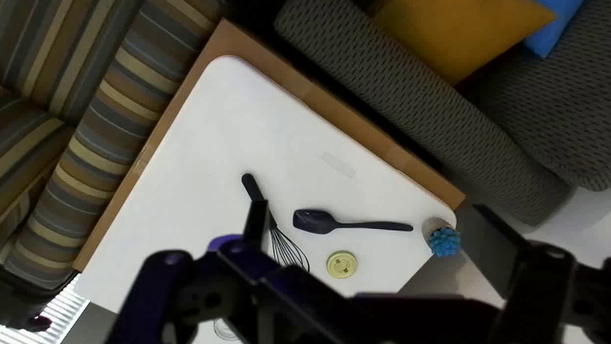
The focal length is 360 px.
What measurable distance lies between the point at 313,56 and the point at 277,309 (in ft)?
2.18

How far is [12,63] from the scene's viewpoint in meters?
0.81

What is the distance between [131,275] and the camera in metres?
0.76

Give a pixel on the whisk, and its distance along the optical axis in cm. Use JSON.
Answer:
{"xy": [252, 186], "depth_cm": 69.4}

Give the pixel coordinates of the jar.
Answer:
(225,329)

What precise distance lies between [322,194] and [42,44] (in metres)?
0.70

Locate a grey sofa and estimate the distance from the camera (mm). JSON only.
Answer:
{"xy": [431, 103], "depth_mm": 742}

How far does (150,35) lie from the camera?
65.5 centimetres

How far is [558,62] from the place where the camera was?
774 mm

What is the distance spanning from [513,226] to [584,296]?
0.91m

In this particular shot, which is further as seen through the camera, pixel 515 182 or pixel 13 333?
pixel 13 333

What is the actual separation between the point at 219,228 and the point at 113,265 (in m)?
0.24

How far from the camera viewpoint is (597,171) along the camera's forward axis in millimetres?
692

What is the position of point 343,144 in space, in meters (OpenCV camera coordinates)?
(0.072, -0.053, 0.692)

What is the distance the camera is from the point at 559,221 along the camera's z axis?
0.82 metres

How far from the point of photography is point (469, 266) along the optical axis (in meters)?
0.96

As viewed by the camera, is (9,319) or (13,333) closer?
(9,319)

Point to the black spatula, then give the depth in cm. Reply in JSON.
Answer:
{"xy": [317, 221], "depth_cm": 72.6}

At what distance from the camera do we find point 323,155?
69.7cm

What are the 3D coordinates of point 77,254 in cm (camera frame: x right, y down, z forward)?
(-50.7, 18.3, 79.7)

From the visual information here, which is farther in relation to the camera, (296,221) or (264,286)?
(296,221)
